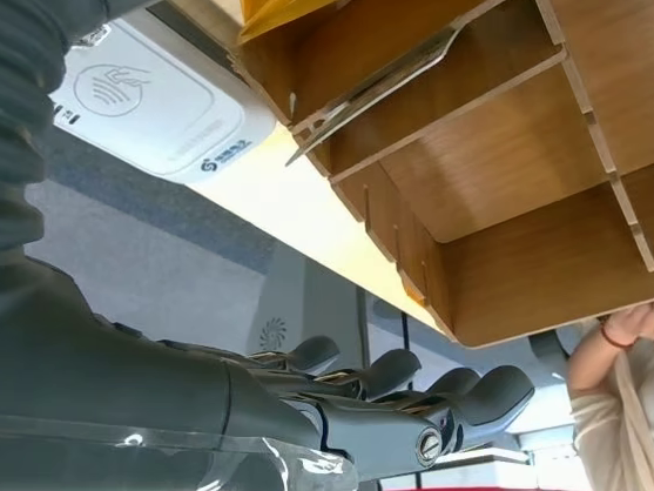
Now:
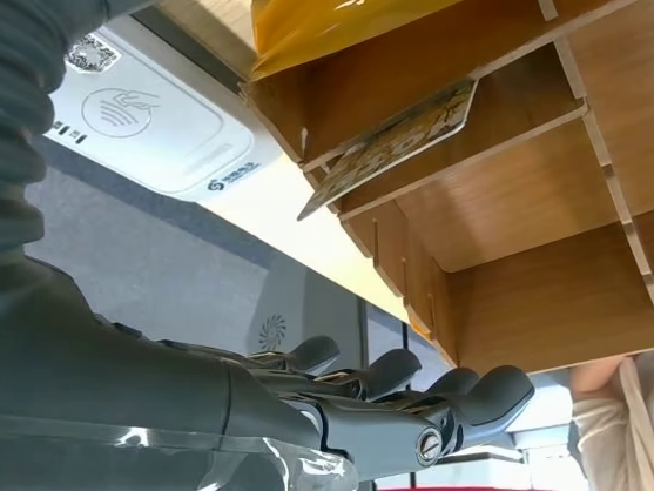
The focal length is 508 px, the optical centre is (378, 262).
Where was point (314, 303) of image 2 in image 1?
[313, 305]
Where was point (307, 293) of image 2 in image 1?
[306, 293]
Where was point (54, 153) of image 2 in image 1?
[50, 164]
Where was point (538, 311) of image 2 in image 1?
[530, 274]
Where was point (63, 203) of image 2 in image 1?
[61, 213]
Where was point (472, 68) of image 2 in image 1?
[452, 18]
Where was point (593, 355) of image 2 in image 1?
[585, 312]
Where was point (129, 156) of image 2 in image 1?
[122, 136]
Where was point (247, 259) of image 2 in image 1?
[245, 265]
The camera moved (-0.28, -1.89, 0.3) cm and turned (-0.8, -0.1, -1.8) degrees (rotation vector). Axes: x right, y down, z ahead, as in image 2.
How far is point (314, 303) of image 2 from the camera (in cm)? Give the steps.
In image 1: (313, 305)
Lens distortion: small
Without the rotation = (313, 305) rotated by (0.8, 0.1, 1.8) degrees = (313, 296)
Disparity in y = 296 - 303 = -7 px, too small to triangulate
Depth by eye ≈ 124.1 cm
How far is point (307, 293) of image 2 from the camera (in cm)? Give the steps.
In image 1: (306, 293)
Lens distortion: small
Without the rotation = (306, 293) rotated by (0.8, 0.1, 1.8) degrees = (306, 284)
Disparity in y = 284 - 293 = -9 px, too small to triangulate
Depth by eye ≈ 122.7 cm
